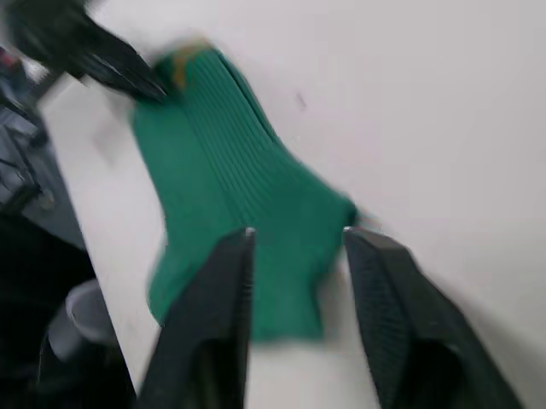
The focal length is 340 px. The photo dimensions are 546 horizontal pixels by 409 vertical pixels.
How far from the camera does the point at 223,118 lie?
0.669 feet

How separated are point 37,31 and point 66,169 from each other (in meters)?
0.11

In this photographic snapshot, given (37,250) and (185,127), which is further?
(37,250)

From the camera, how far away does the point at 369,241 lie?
82 mm

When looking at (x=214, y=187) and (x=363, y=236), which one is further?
(x=214, y=187)

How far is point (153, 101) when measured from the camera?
233mm

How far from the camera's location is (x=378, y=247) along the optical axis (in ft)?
0.25

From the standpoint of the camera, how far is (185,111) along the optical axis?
0.22m

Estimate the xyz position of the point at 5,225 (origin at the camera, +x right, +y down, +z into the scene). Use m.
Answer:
(-0.635, 0.055, 0.779)

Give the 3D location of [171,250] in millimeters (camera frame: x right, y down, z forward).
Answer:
(-55, 26, 178)

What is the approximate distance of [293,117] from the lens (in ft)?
0.65

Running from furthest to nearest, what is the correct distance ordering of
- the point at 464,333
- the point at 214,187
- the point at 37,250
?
the point at 37,250, the point at 214,187, the point at 464,333

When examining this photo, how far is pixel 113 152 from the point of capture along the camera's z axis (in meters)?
0.26

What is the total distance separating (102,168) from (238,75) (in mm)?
132

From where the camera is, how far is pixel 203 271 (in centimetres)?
7.2

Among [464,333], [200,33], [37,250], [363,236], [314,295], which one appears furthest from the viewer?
[37,250]

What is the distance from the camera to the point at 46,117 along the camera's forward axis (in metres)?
0.34

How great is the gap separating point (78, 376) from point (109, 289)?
175 millimetres

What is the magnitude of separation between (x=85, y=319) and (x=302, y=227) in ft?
0.98

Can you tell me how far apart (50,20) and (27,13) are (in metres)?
0.01

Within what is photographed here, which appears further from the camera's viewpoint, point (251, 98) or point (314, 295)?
point (251, 98)

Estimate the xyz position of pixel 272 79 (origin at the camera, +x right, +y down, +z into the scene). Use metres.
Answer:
(-0.001, -0.080, 0.217)

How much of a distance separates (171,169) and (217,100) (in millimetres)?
53
